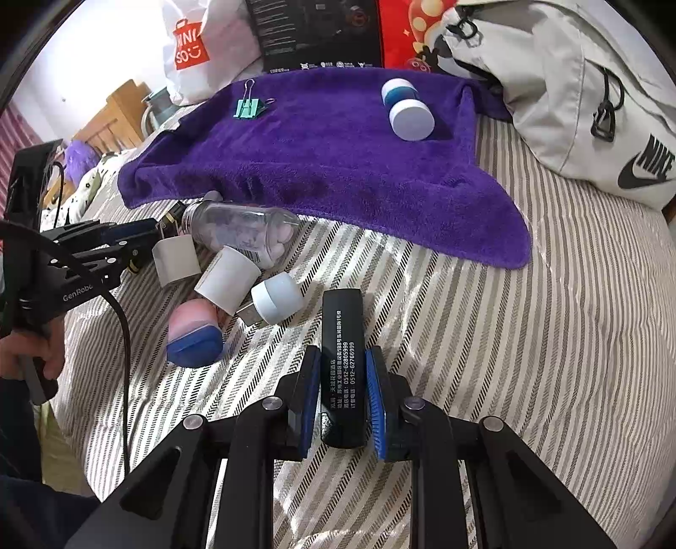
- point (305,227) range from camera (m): 0.167
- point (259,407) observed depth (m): 0.073
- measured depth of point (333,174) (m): 0.135
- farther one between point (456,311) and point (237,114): point (237,114)
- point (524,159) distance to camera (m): 0.178
